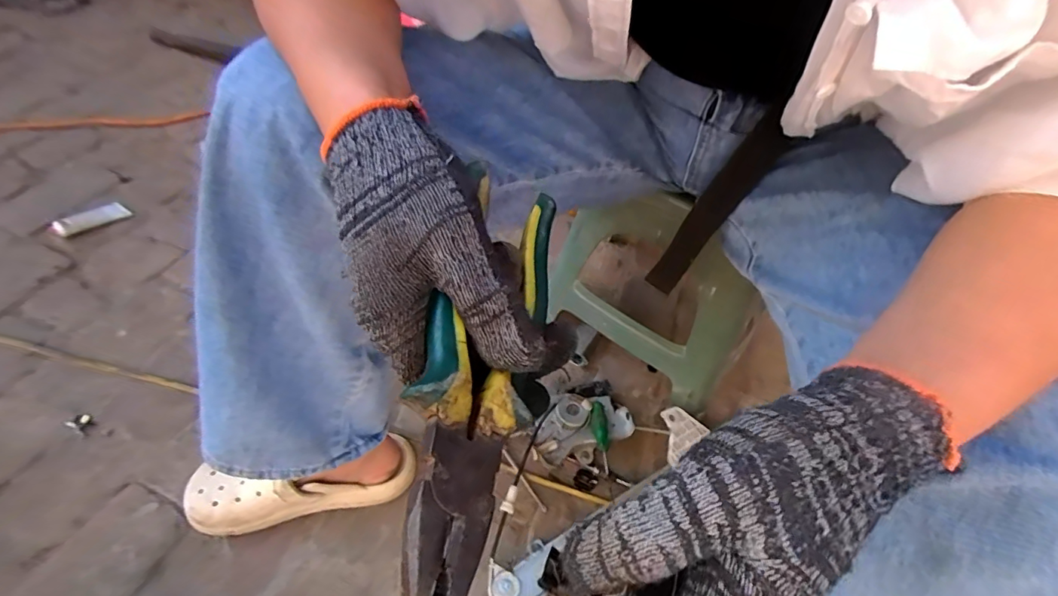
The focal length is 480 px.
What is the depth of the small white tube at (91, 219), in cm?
88.8
